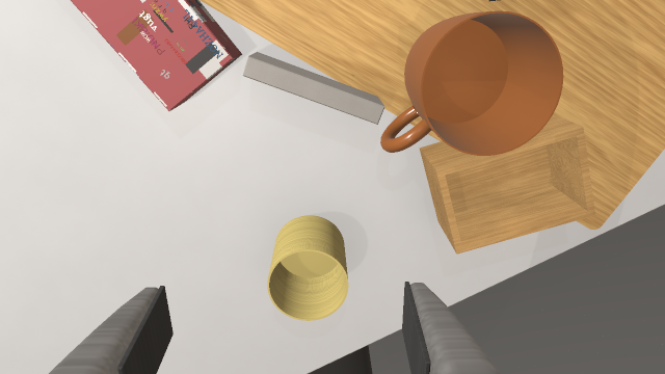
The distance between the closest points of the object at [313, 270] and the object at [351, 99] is 4 inches.
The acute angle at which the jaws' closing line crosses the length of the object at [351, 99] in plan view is 21 degrees.
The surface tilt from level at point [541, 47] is 89 degrees.
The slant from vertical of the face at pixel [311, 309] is 0 degrees.
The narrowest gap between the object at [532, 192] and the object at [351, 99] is 2 inches.
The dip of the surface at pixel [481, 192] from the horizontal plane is 0 degrees.
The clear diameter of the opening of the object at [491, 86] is 4 inches.
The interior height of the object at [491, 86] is 3 inches.
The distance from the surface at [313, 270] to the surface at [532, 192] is 8 inches.
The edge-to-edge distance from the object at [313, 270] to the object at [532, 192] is 3 inches.
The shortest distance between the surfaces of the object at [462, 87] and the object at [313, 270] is 3 inches.
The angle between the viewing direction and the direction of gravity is 19 degrees.
